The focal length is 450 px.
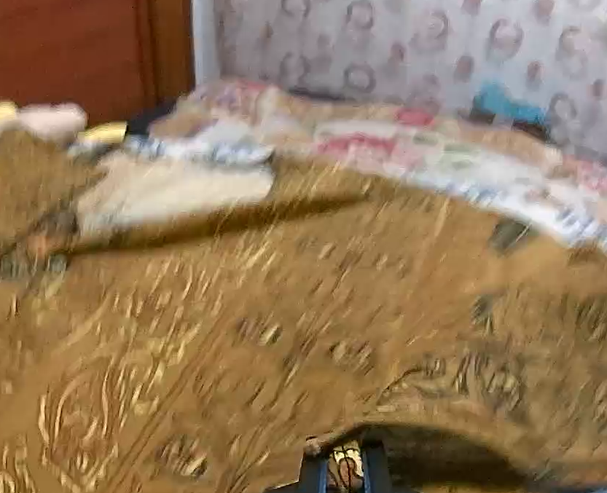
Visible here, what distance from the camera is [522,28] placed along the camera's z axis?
1.588 metres

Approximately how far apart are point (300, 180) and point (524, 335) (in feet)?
0.641

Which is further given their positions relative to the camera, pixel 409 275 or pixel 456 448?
pixel 409 275

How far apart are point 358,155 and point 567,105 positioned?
1.192 m

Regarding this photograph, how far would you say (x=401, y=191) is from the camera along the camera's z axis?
0.309 meters

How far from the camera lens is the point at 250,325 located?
8.12 inches

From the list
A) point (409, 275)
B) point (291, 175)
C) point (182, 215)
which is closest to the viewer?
point (409, 275)

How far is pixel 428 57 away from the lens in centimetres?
182.5

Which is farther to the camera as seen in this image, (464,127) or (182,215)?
(464,127)

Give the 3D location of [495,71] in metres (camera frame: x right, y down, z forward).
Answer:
(0.800, -0.796, 1.729)

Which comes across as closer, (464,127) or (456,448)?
(456,448)

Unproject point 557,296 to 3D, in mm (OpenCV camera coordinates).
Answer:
(113, 19, 178)

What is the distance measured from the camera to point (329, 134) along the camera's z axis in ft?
3.949

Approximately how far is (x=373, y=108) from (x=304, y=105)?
0.212 m

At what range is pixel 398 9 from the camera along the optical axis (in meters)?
1.766

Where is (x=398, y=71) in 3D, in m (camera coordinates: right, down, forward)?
(0.407, -0.814, 1.910)

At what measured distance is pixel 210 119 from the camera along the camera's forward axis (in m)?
1.246

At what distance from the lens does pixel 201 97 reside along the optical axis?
1.382 meters

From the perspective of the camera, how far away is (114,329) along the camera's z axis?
0.205m

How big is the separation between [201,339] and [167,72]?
146.0 centimetres

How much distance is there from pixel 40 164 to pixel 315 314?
0.327 meters

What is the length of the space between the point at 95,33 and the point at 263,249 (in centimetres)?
116.1

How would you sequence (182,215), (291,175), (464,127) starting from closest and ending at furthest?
(182,215), (291,175), (464,127)
